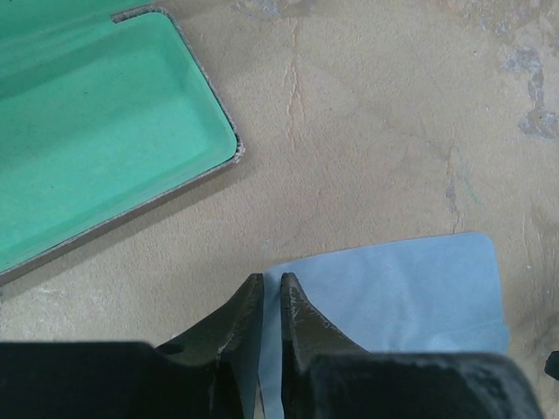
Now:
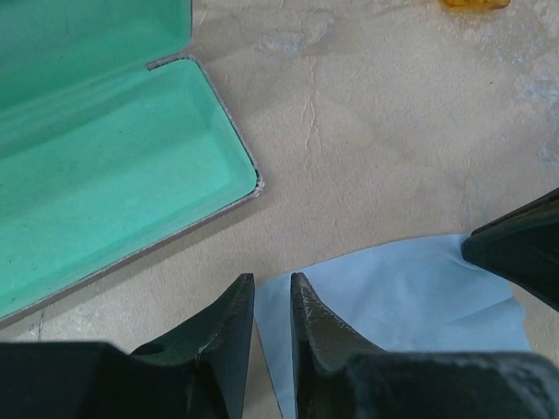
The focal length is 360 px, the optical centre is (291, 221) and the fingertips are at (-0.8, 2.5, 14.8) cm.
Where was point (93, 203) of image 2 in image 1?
[56, 171]
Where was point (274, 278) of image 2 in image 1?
[256, 250]
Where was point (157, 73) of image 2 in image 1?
[124, 26]
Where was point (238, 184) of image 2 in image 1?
[216, 150]
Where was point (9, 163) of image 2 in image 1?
out of view
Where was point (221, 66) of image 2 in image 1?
[196, 24]
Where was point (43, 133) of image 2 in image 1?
out of view
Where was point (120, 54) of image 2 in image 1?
[80, 0]
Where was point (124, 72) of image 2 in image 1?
[87, 22]
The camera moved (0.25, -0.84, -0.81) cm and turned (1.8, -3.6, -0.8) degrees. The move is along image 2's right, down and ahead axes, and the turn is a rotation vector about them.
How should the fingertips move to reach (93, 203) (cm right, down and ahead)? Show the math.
In image 1: (56, 171)
Lens distortion: small
Without the rotation = (56, 171) rotated by (-1.8, 3.6, 0.8) degrees = (88, 181)
Disparity in y = 181 − 203 = -22 px
Pixels from centre = 181 − 221 = -40 px
Depth = (focal length × move down − pixels from centre × move ahead) ÷ disparity = (360 × (-0.84) − (-40) × (-0.81)) ÷ (-22) = (-302.4 − 32.4) ÷ (-22) = -334.8 ÷ (-22) = 15.2 cm
Right of the camera ≈ -8.5 cm
Down from the camera ≈ -0.7 cm
From the fingertips = (right, down, depth) − fingertips = (-8.5, -0.7, 15.2) − (-0.8, 2.5, 14.8) = (-7.7, -3.2, 0.4) cm
Between the fingers? no
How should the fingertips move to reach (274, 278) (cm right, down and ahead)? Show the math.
In image 1: (256, 250)
Lens distortion: small
Without the rotation = (256, 250) rotated by (-1.8, 3.6, 0.8) degrees = (278, 261)
Disparity in y = 261 − 278 = -17 px
Pixels from centre = 261 − 221 = 40 px
Depth = (focal length × move down − pixels from centre × move ahead) ÷ disparity = (360 × (-0.84) − 40 × (-0.81)) ÷ (-17) = (-302.4 − (-32.4)) ÷ (-17) = -270 ÷ (-17) = 15.9 cm
Right of the camera = (x − centre x) × depth ÷ focal length = (274 − 291) × 15.9 ÷ 360 = -0.8 cm
Down from the camera = (y − centre y) × depth ÷ focal length = (278 − 221) × 15.9 ÷ 360 = 2.5 cm
From the fingertips = (right, down, depth) − fingertips = (-0.8, 2.5, 15.9) − (-0.8, 2.5, 14.8) = (0.0, 0.0, 1.1) cm
Between the fingers? maybe
